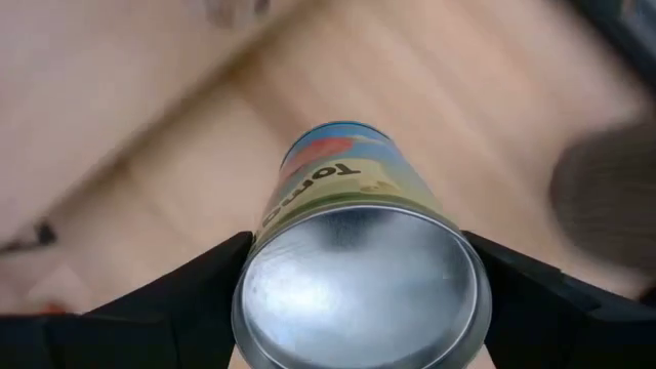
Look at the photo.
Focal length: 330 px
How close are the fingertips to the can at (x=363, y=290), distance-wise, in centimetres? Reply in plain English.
The gap between the jaw tips and the can at (x=363, y=290) is about 2.6cm.
